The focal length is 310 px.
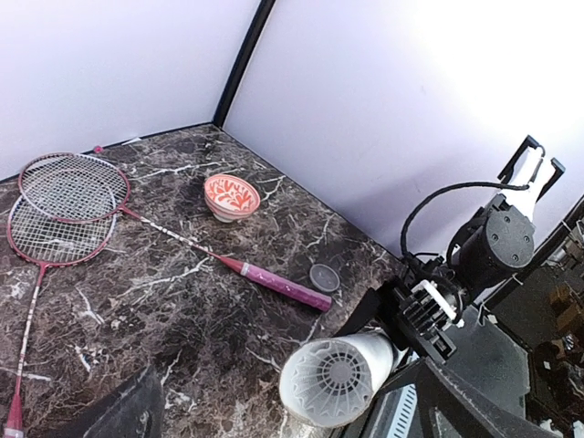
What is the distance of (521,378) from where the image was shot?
2.026ft

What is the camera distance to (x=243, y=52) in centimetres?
85.2

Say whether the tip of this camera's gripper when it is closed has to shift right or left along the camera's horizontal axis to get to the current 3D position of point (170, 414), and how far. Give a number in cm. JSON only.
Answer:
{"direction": "left", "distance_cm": 14.2}

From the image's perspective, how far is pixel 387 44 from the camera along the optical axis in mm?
673

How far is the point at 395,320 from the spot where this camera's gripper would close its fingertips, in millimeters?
229

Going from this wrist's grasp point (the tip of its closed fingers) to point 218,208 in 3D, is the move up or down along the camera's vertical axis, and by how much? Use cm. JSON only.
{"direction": "up", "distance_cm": 7.6}

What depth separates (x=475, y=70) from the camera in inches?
23.16

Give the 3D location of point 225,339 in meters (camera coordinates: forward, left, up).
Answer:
(0.432, 0.085, -0.175)

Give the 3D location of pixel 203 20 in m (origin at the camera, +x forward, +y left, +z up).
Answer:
(0.658, 0.201, 0.500)

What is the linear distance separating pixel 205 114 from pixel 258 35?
30.0 centimetres

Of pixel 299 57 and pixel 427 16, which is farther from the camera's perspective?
pixel 299 57

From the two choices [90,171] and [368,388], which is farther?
[90,171]

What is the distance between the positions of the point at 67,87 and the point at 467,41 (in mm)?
879

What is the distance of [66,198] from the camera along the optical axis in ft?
1.550

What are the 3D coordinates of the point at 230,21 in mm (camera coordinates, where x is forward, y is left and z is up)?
(732, 147, 545)

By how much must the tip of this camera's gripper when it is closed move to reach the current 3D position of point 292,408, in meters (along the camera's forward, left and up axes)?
(0.103, -0.003, -0.079)

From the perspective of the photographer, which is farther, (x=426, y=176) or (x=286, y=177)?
(x=286, y=177)

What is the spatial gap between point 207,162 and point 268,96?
307mm

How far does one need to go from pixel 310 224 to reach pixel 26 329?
2.014 ft

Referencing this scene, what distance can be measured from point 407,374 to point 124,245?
0.451 m

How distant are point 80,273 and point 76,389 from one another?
17.9 centimetres

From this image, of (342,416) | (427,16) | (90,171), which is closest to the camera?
(342,416)

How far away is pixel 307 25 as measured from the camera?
2.470 ft

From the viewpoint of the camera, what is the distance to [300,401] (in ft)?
0.656

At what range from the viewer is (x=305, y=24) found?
0.755 meters

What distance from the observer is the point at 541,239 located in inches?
24.58

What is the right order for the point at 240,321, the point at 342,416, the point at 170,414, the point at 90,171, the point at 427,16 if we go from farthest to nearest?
the point at 427,16 > the point at 90,171 > the point at 240,321 > the point at 170,414 > the point at 342,416
